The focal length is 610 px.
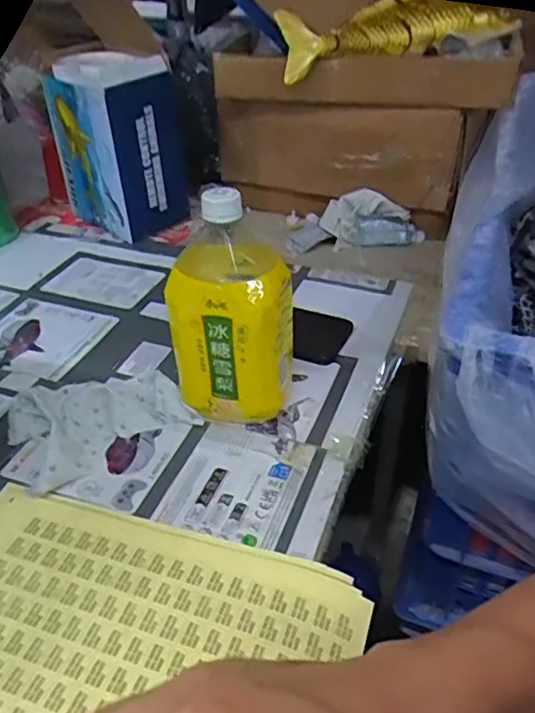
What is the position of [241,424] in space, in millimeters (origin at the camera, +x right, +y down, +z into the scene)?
(-23, 61, 545)

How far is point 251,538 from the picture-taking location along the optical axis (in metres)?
0.451

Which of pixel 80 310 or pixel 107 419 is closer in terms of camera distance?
pixel 107 419

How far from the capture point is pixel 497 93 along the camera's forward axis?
738mm

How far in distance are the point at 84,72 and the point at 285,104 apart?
0.838ft

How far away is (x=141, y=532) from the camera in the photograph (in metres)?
0.455

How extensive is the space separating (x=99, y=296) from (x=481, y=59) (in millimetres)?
533

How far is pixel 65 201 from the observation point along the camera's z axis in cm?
95.3

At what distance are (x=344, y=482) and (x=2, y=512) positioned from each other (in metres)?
0.271

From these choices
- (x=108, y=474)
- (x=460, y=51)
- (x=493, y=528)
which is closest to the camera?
(x=108, y=474)

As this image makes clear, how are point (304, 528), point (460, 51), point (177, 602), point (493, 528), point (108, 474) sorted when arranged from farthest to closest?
point (460, 51) → point (493, 528) → point (108, 474) → point (304, 528) → point (177, 602)

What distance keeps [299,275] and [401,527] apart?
2.322ft

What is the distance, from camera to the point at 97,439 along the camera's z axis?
0.537 metres

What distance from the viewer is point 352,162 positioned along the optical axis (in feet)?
2.655

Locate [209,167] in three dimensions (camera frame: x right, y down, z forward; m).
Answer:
(-0.093, -0.301, 0.964)

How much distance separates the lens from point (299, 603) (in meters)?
0.404

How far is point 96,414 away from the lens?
0.551 m

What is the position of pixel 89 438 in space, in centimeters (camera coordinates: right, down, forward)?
(-15.8, 7.3, 53.8)

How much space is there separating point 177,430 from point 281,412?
96mm

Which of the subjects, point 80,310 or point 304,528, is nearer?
point 304,528

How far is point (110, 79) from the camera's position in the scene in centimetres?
73.3

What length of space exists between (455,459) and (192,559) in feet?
0.872

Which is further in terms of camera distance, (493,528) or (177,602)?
(493,528)
